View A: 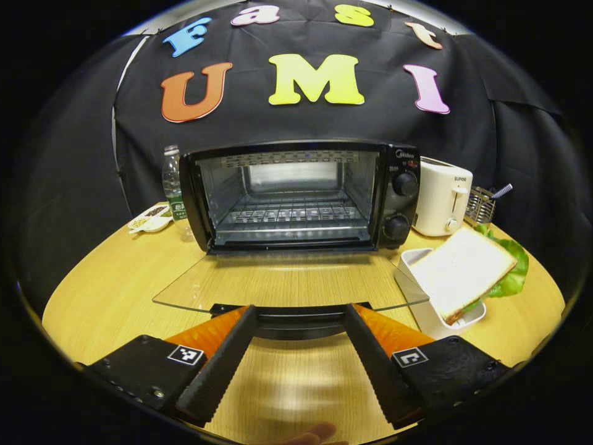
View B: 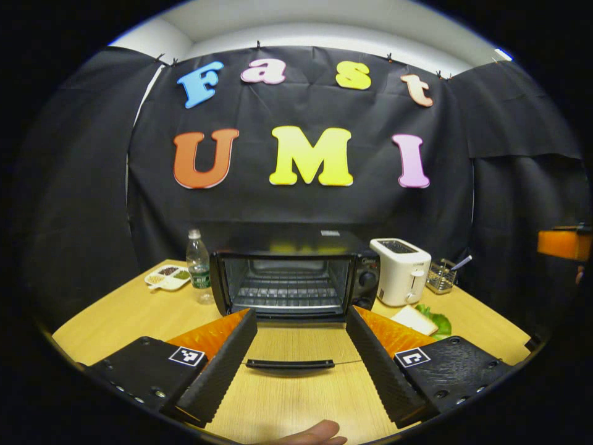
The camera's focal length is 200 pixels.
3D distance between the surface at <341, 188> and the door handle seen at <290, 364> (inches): 27
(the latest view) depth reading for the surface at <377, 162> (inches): 29
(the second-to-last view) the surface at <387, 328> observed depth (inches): 4
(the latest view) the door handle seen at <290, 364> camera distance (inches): 9
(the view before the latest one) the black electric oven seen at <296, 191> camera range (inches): 18
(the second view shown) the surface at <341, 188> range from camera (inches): 30
